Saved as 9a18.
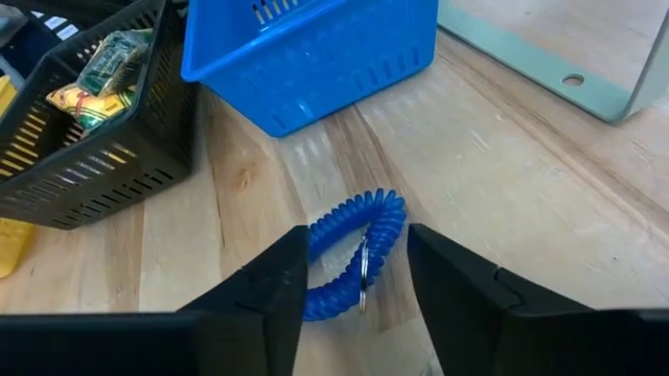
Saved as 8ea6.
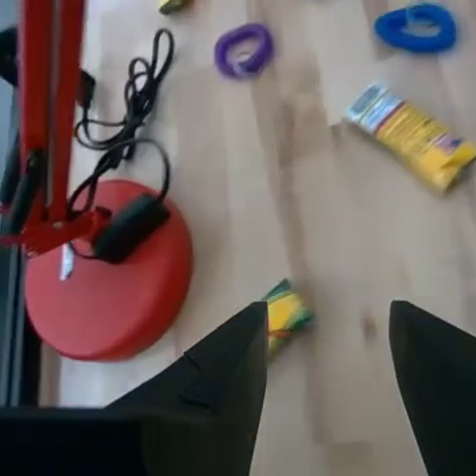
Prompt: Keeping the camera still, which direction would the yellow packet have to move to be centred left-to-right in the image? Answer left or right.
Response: left

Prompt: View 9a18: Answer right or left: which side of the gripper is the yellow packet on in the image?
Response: left

